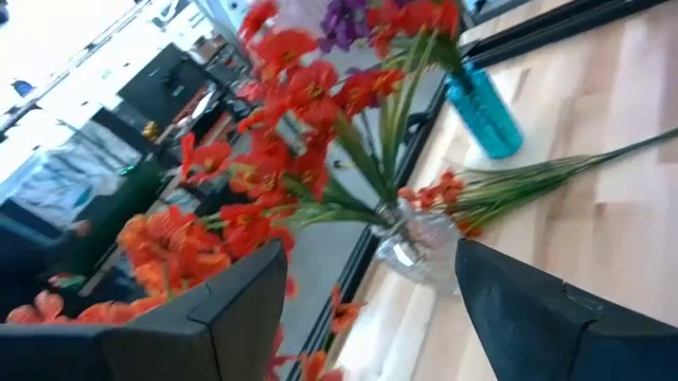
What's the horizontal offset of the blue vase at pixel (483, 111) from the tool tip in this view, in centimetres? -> Something like 16.4 centimetres right.
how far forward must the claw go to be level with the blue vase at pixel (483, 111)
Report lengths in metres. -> 0.337 metres or so.
